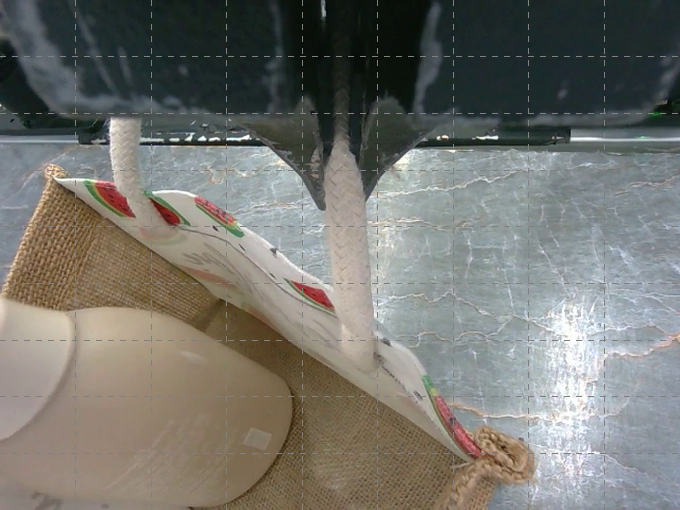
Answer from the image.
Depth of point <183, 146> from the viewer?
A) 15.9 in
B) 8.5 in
A) 15.9 in

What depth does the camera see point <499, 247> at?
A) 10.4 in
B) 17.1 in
A) 10.4 in

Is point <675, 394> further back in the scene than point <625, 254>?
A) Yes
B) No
B) No

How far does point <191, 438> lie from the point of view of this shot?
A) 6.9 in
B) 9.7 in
A) 6.9 in

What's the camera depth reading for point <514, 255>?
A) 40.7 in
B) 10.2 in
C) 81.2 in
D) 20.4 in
B) 10.2 in

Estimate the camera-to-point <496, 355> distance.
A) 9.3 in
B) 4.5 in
A) 9.3 in

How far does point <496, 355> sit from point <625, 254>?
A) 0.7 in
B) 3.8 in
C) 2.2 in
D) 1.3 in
B) 3.8 in

